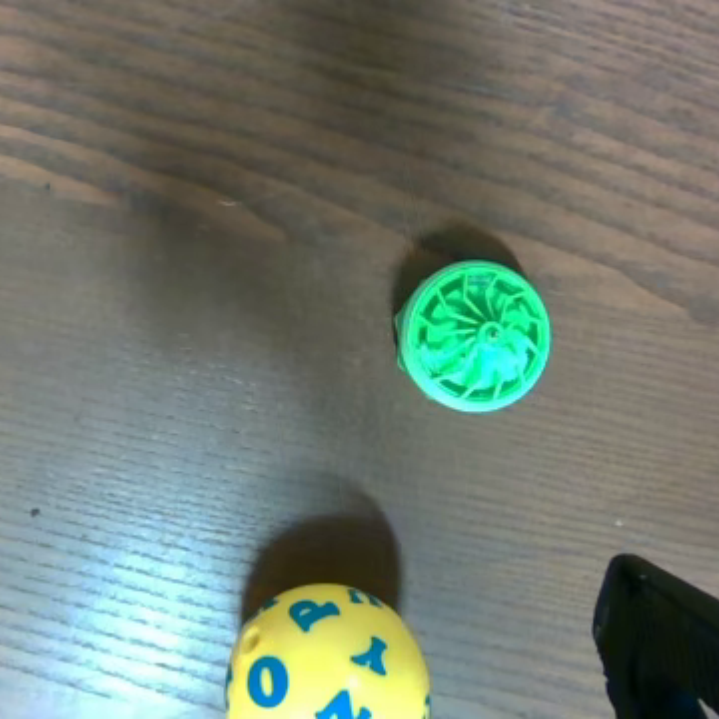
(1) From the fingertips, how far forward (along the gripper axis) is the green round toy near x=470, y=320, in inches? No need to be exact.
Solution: about 5 in
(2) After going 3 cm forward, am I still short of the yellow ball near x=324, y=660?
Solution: yes
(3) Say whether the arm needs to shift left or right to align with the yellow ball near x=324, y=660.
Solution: right
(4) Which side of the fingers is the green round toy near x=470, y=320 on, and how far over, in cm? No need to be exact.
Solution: right: 7 cm
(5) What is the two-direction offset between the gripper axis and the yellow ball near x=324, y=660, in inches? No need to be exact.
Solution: right: 1 in and down: 4 in
